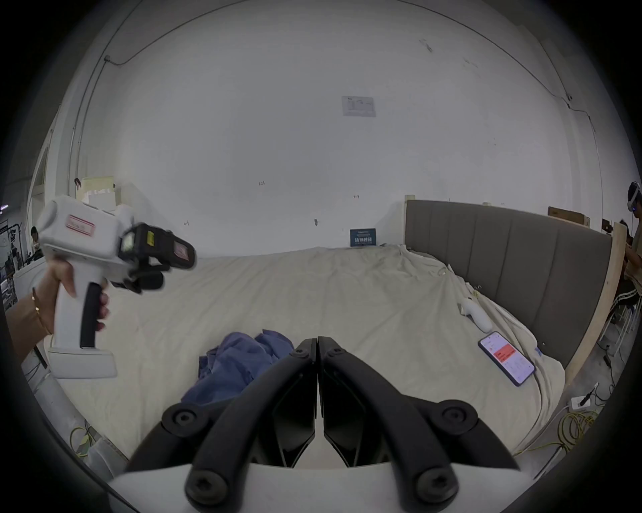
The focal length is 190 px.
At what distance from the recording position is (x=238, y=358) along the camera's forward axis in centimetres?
27.2

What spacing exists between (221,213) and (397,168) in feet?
4.04

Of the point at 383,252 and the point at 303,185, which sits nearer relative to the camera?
the point at 383,252

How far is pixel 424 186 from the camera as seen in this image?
1.15 meters

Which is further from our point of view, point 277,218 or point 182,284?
point 277,218

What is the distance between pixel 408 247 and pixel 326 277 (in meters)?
0.58

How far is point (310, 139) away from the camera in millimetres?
1060

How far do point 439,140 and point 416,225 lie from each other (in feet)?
2.49

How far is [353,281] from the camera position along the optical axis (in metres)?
0.71

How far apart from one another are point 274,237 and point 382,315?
939 millimetres

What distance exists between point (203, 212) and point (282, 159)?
67.2cm

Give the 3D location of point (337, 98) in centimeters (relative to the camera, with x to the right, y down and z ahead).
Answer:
(10.8, -105.0, 96.8)

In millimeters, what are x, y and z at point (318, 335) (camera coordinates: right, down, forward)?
(-6, 193, 446)

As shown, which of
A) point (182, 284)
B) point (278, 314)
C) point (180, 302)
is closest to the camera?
point (278, 314)

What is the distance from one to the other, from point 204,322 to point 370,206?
1.12 meters

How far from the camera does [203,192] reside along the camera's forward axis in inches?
44.59

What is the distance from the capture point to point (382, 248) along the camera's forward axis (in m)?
1.10

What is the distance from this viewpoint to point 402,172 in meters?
1.13

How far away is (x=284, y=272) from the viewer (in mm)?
860

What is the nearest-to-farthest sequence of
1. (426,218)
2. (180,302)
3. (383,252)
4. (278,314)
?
(278,314)
(180,302)
(426,218)
(383,252)

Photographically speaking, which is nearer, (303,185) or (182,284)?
(182,284)

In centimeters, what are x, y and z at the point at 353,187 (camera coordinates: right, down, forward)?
(21.1, -44.5, 115.8)

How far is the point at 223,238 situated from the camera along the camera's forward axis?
4.036 feet
